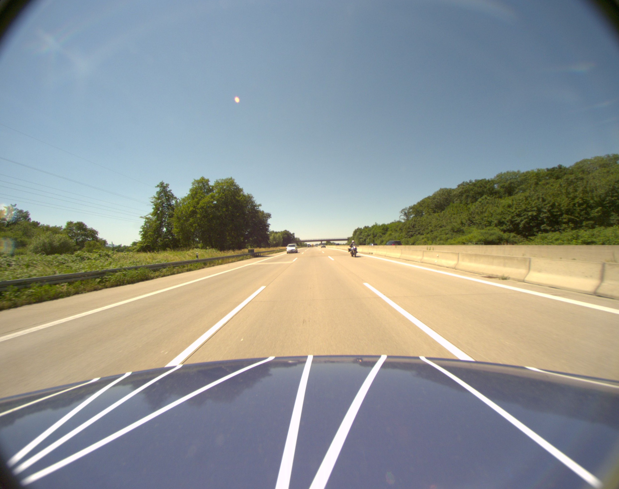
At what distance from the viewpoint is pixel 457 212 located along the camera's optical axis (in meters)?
66.8

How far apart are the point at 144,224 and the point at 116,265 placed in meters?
37.0

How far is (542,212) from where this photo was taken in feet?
127

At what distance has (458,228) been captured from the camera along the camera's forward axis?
48938mm

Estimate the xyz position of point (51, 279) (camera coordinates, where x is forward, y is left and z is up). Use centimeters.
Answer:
(845, 1007, -128)

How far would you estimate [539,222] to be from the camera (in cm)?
3783

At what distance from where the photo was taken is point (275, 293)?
7541mm

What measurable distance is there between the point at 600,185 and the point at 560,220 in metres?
7.91

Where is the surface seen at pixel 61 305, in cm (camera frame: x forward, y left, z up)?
(690, 791, -187)

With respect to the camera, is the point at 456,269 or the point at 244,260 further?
the point at 244,260

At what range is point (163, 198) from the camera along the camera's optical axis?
42462mm

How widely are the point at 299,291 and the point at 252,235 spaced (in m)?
59.0

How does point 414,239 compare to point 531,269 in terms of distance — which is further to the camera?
point 414,239

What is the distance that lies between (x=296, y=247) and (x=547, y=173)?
9453cm

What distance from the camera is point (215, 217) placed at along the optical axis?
33.1 m

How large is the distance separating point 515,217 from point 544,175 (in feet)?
196

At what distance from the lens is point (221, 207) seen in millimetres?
32848

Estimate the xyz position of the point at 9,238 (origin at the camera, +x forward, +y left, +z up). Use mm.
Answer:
(60774, 84105, 2305)

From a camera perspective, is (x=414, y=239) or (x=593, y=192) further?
(x=414, y=239)

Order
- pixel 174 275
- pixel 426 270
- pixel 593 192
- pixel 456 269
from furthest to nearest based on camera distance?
pixel 593 192 > pixel 174 275 > pixel 426 270 > pixel 456 269

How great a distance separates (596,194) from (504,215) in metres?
11.6

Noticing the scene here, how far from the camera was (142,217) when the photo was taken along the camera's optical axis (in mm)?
45437

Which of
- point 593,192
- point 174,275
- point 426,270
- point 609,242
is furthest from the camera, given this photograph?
point 593,192
